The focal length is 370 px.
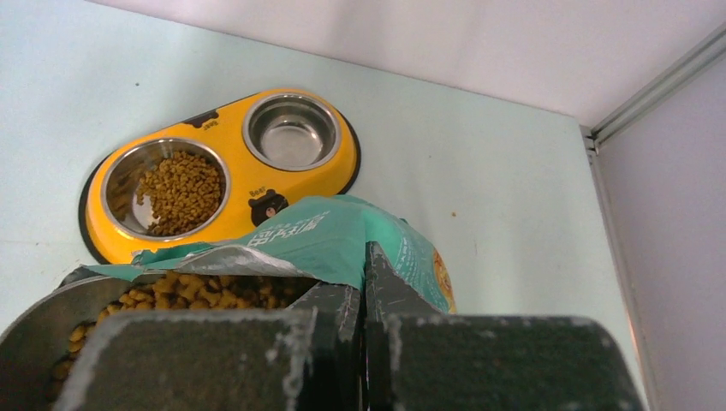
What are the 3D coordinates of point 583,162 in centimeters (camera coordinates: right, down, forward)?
(40.5, -8.3, 68.1)

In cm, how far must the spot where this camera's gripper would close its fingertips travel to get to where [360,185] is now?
40.2

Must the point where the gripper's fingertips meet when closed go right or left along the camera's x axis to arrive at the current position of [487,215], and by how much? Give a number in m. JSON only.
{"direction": "right", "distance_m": 0.191}

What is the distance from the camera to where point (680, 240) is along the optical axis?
569mm

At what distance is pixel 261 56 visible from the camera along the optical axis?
0.614 m

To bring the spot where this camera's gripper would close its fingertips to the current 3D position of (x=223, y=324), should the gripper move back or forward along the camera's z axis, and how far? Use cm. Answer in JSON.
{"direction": "back", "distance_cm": 11.5}

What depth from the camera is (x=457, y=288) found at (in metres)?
0.511

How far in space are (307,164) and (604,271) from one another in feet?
1.625

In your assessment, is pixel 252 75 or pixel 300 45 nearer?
pixel 252 75

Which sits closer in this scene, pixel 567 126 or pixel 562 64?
pixel 562 64

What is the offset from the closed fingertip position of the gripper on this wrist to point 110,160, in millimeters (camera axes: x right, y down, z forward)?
(-303, -72, 285)

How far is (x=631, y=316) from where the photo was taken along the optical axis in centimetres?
58.3

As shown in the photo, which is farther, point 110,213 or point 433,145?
point 433,145

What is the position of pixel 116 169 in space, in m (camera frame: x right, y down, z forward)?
(-0.295, -0.044, 0.432)

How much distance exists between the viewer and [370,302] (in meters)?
0.086

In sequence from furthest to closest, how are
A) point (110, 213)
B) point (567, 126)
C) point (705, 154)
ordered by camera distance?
1. point (567, 126)
2. point (705, 154)
3. point (110, 213)

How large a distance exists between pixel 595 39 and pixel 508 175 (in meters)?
0.250

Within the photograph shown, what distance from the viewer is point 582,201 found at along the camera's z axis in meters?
0.637

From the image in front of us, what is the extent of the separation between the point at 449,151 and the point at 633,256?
0.375 meters

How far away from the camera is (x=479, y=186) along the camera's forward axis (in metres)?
0.598

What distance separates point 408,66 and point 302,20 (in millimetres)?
196

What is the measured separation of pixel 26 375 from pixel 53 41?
0.606 metres

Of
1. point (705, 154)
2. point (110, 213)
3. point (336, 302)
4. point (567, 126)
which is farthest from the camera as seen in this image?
point (567, 126)

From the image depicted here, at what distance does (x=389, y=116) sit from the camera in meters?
0.620

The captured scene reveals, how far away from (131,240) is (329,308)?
0.405 meters

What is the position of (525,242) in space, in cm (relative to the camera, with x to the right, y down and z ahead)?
(24.7, 5.6, 57.0)

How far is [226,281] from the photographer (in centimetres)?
14.6
